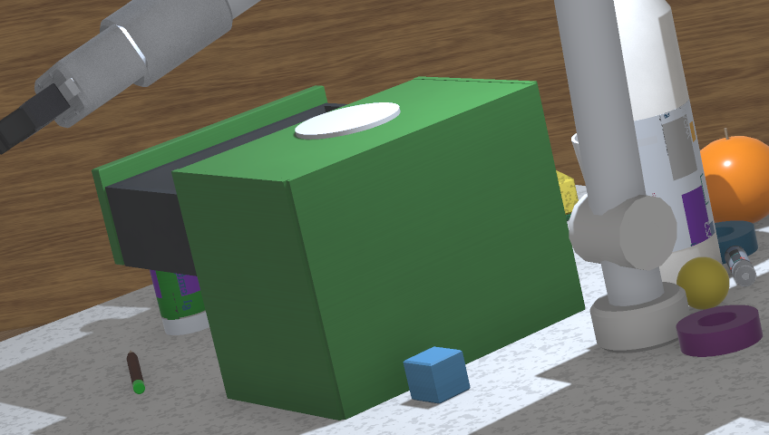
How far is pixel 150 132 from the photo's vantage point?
601.4cm

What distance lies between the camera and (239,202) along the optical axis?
2.321 m

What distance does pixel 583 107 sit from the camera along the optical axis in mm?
2281

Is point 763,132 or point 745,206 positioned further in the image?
point 763,132

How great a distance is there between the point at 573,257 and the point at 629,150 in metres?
0.178

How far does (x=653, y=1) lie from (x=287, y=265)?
0.374 m

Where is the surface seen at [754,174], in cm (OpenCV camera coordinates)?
(32.1, -3.7, 255.1)

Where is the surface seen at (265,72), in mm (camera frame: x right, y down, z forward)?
(-241, -294, 5934)

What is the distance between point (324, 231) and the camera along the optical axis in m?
2.284

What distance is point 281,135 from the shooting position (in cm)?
242.9

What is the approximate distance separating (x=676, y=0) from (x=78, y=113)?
3.838 meters

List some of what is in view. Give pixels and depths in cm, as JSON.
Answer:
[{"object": "cube", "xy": [436, 374], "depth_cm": 228.9}, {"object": "coaster", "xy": [347, 120], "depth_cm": 240.6}]

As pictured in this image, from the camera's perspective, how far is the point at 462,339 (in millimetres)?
2375

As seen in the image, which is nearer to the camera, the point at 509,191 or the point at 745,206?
the point at 509,191

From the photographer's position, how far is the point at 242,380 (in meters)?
2.406

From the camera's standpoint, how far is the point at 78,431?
2.437 m

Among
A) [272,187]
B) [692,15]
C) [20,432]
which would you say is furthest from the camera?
[692,15]

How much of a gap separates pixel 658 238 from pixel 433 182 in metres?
0.187
